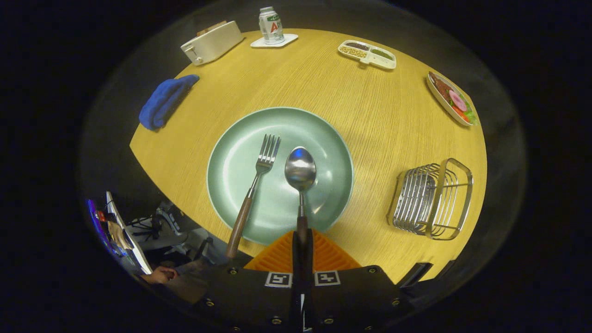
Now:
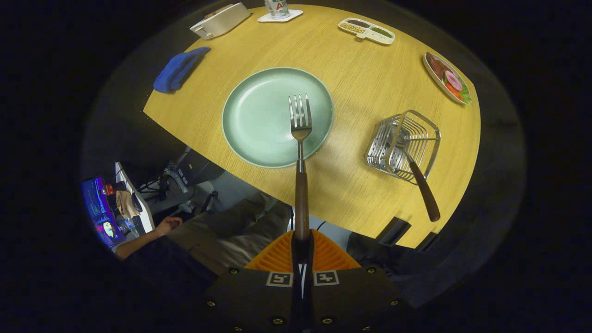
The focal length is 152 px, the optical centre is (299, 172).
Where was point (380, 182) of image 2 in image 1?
[404, 238]
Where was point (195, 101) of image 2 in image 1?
[179, 146]
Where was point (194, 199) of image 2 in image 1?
[188, 242]
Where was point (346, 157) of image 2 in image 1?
[367, 220]
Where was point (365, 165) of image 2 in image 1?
[389, 226]
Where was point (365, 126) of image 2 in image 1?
[386, 183]
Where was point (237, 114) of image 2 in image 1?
[226, 172]
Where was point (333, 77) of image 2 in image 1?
[343, 119]
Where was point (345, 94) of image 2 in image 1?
[359, 140]
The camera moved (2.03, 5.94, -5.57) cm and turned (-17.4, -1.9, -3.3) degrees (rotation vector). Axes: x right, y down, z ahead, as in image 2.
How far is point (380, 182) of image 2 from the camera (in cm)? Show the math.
Match in image 1: (404, 238)
Lens distortion: too large to triangulate
Estimated depth ≈ 27.3 cm
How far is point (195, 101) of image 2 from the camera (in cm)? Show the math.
Match in image 1: (179, 146)
Lens distortion: too large to triangulate
Estimated depth ≈ 28.6 cm
